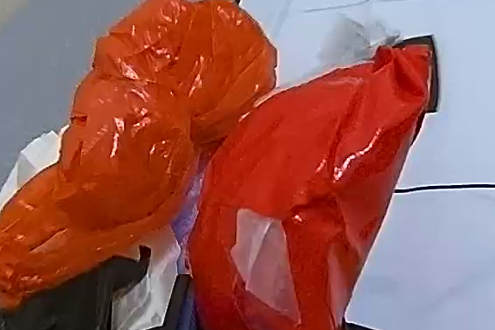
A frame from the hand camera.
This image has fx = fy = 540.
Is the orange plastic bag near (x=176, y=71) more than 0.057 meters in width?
No.
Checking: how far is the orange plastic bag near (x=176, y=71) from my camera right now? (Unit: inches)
7.1 inches.
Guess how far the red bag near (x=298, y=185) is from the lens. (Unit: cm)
8.5 centimeters.
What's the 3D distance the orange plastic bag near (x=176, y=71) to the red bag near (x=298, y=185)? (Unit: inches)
4.2 inches.
